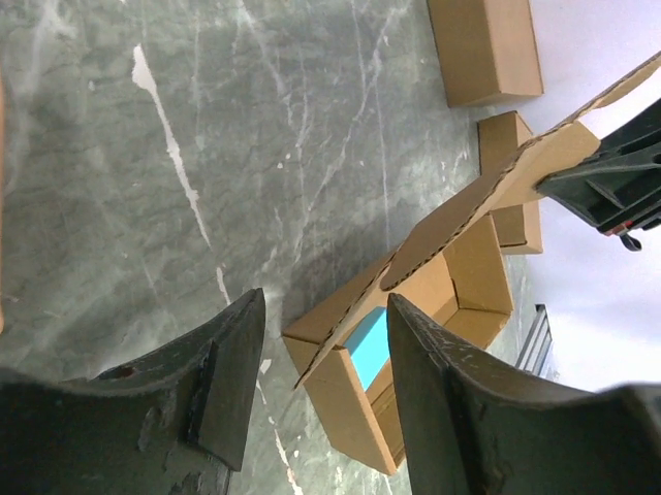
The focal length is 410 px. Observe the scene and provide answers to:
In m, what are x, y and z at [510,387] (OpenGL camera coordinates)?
(0.029, -0.022, -0.065)

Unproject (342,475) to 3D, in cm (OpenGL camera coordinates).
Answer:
(0.9, -15.3, -27.2)

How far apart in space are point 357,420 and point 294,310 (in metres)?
0.074

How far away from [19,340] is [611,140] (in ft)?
1.210

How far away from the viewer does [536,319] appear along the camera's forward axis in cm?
72.9

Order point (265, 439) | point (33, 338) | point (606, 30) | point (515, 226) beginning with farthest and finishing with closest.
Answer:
point (606, 30) → point (515, 226) → point (265, 439) → point (33, 338)

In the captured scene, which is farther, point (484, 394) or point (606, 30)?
point (606, 30)

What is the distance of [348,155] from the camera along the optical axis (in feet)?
1.026

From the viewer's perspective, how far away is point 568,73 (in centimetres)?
62.5

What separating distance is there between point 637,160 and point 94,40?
1.102 ft

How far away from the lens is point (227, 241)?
21.9 centimetres

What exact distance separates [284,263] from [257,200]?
0.137 feet

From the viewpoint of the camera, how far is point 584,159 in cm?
28.5

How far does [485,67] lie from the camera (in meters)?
0.448

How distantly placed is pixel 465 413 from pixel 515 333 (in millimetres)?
612

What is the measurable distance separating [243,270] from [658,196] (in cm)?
30.2

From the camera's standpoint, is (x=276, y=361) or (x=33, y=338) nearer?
(x=33, y=338)

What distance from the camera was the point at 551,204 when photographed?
70.0 cm

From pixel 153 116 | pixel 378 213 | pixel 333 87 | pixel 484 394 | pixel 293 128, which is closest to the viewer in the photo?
pixel 484 394

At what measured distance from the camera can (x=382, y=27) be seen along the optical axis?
1.232 feet

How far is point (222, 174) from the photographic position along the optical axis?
22.0cm

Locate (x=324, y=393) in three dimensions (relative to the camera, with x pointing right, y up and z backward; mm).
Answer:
(-3, -84, -236)

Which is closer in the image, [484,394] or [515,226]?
[484,394]
